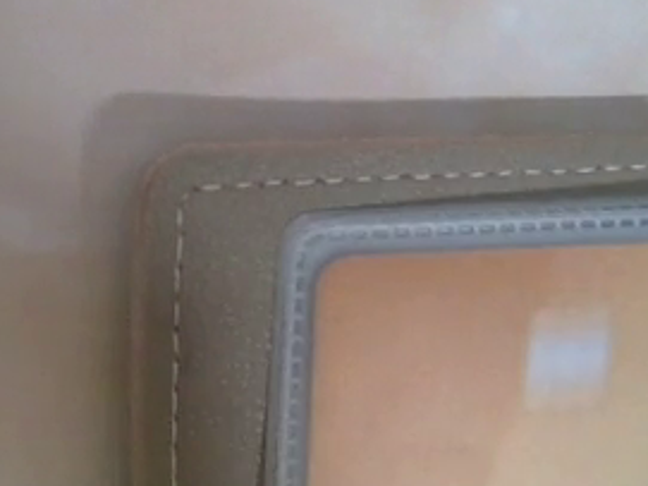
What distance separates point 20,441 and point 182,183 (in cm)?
2.9

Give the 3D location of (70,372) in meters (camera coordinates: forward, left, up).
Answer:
(0.087, 0.024, -0.012)

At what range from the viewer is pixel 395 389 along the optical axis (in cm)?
10.0

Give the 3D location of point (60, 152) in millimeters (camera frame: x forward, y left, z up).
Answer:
(82, 23, 8)

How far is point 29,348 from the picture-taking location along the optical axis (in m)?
0.085

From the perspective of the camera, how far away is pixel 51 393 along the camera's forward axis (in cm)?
8.7

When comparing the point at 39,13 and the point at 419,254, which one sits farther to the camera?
the point at 419,254

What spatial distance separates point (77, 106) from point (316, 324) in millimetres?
32

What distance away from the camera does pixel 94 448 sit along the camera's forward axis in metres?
0.090

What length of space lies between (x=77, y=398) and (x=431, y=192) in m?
0.041

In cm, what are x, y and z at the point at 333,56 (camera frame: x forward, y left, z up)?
(9.0, -0.1, 1.7)

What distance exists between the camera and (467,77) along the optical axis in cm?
9.7

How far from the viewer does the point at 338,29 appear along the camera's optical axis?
9.0cm

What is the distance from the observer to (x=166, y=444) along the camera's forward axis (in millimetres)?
92

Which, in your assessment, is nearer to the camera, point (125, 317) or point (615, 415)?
point (125, 317)

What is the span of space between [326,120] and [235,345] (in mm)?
23

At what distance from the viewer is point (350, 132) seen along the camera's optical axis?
0.093 m

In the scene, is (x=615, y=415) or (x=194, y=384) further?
(x=615, y=415)

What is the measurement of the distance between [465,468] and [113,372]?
0.041 meters

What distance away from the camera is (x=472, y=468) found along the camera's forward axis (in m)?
0.107
